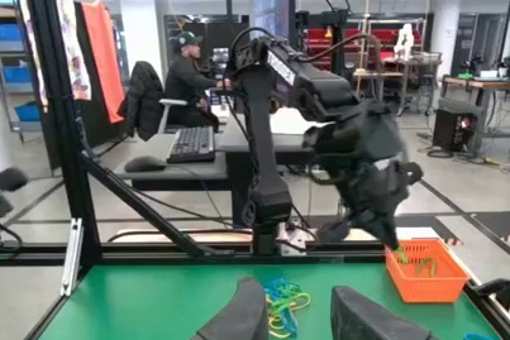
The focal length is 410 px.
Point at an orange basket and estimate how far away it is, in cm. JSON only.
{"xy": [424, 286], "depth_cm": 69.0}
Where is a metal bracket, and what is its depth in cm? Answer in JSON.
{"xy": [77, 231], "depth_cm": 77.9}
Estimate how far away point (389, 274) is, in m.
0.80
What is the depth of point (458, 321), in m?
0.66
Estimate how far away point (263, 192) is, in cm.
77.7
